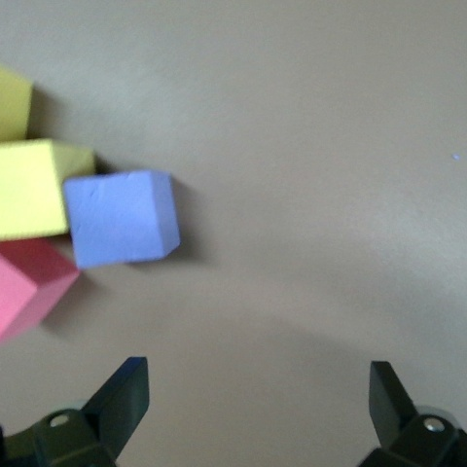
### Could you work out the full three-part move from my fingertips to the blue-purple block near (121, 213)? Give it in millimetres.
99 mm to the left, 70 mm up, 96 mm forward

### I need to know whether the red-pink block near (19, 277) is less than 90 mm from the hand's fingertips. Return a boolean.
false

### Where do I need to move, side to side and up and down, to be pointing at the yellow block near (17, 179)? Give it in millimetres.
163 mm to the left, 93 mm up

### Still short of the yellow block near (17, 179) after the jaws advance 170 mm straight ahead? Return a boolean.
false

